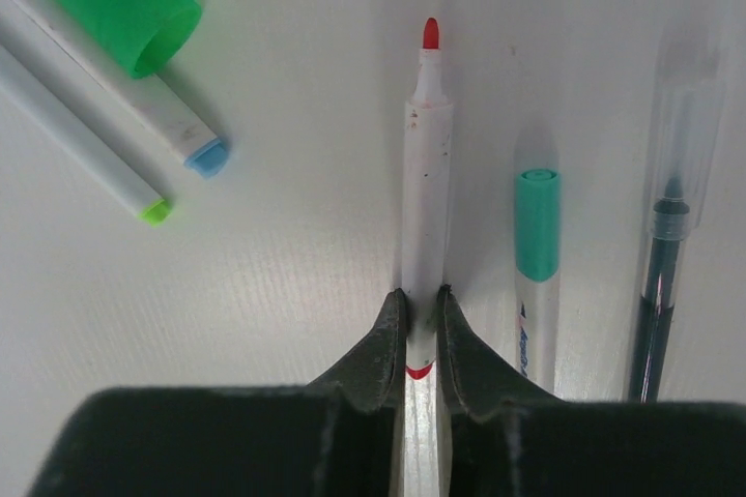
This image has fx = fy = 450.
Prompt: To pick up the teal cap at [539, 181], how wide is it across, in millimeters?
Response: 13 mm

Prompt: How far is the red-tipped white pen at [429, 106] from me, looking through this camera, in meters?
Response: 0.114 m

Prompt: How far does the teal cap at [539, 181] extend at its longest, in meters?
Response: 0.033 m

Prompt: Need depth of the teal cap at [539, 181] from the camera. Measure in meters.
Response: 0.122 m

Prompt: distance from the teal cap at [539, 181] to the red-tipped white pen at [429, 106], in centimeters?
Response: 3.6 cm

